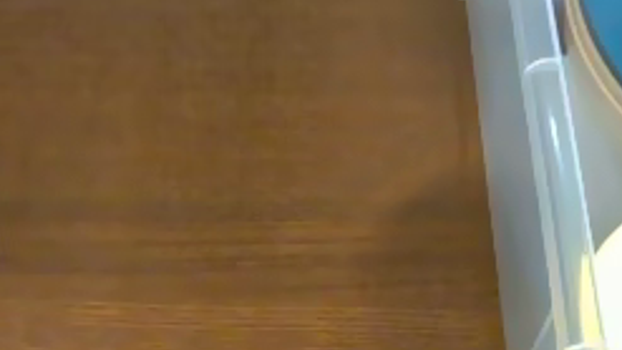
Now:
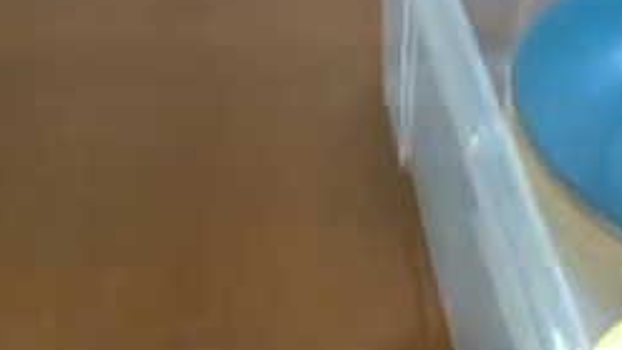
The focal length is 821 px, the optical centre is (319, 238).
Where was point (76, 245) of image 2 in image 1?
[149, 64]
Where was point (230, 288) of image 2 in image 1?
[290, 118]
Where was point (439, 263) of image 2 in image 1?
[483, 107]
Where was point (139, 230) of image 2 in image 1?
[206, 52]
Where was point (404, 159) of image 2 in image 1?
out of view
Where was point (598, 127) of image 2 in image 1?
out of view
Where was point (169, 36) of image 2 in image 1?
out of view
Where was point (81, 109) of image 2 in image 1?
out of view
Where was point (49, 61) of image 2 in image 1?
out of view
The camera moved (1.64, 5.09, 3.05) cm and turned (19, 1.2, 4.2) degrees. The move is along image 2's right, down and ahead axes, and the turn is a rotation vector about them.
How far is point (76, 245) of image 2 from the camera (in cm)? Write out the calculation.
In image 1: (149, 64)
Lens distortion: small
With the camera's turn undone = (149, 64) rotated by (-19, -1.2, -4.2) degrees = (131, 352)
Parallax in y = 352 − 245 = 107 px
Pixels from centre = 352 − 238 = 114 px
Depth = (focal length × move down − pixels from centre × move ahead) ÷ parallax = (821 × 5.09 − 114 × 3.05) ÷ 107 = (4178.89 − 347.7) ÷ 107 = 3831.19 ÷ 107 = 35.8 cm
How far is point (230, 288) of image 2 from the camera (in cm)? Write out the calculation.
In image 1: (290, 118)
Lens distortion: small
With the camera's turn undone = (290, 118) rotated by (-19, -1.2, -4.2) degrees = (274, 396)
Parallax in y = 396 − 288 = 108 px
Pixels from centre = 396 − 238 = 158 px
Depth = (focal length × move down − pixels from centre × move ahead) ÷ parallax = (821 × 5.09 − 158 × 3.05) ÷ 108 = (4178.89 − 481.9) ÷ 108 = 3696.99 ÷ 108 = 34.2 cm
